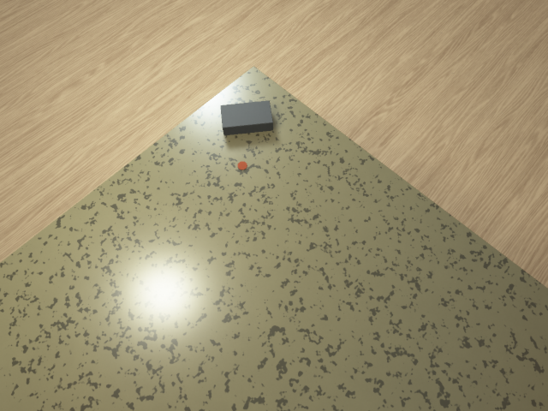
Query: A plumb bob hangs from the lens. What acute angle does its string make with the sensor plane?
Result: Approximately 67°.
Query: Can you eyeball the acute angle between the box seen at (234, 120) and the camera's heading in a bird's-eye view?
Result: Approximately 81°.
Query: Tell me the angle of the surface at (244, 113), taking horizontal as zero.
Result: Approximately 0°.
